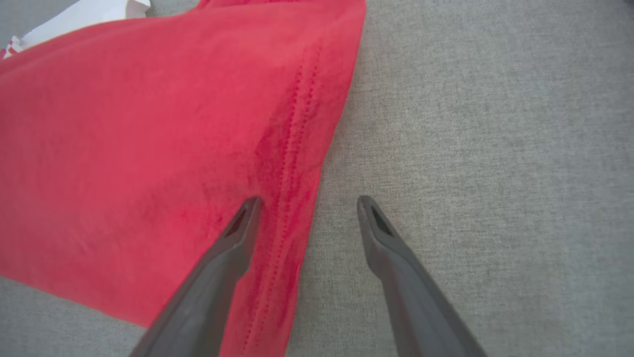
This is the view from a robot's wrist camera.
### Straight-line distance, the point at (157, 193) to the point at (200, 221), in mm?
My estimate is 25 mm.

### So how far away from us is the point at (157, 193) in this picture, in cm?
It's about 11.8 cm away.

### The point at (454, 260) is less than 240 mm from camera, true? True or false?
true

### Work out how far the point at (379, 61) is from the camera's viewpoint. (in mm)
126 mm, roughly.

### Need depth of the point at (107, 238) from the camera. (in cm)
Close to 12.7 cm.

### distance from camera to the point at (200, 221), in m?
Depth: 0.122 m.

